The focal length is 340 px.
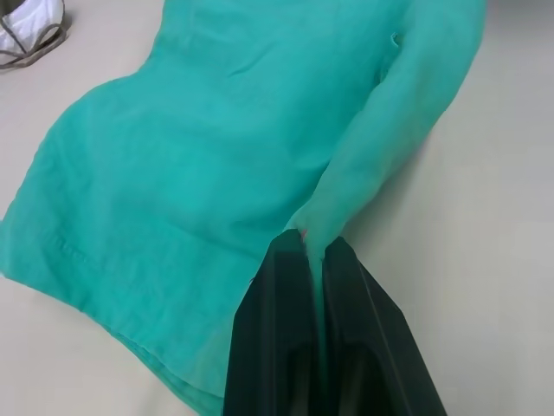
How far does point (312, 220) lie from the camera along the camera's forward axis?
8.3cm

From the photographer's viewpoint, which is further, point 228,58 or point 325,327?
point 228,58

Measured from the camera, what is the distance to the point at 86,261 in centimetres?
18.0

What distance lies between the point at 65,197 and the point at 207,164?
0.086 meters

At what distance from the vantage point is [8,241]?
0.604 feet

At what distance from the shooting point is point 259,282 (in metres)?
0.069

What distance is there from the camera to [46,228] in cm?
18.6

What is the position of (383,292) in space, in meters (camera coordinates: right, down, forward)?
(0.021, 0.017, 0.069)

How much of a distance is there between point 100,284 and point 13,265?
0.051 m

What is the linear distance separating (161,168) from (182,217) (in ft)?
0.122

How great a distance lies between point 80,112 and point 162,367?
17.0cm

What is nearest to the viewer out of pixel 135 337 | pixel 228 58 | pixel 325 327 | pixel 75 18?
pixel 325 327

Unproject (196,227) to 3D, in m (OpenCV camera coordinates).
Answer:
(-0.039, 0.009, 0.168)

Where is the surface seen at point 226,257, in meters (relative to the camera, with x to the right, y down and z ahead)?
(-0.024, 0.023, 0.162)

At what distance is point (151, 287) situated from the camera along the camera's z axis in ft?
0.542

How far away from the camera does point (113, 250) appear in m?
0.178

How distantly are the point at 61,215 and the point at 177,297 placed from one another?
8.9cm

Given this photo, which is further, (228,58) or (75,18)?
(75,18)

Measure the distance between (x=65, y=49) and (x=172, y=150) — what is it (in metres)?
0.336

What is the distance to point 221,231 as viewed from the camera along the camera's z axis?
0.163 metres

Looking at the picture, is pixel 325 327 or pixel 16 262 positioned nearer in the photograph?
pixel 325 327

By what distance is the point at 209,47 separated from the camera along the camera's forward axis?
8.85 inches

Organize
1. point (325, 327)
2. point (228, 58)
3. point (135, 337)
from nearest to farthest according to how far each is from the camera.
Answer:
point (325, 327) < point (135, 337) < point (228, 58)
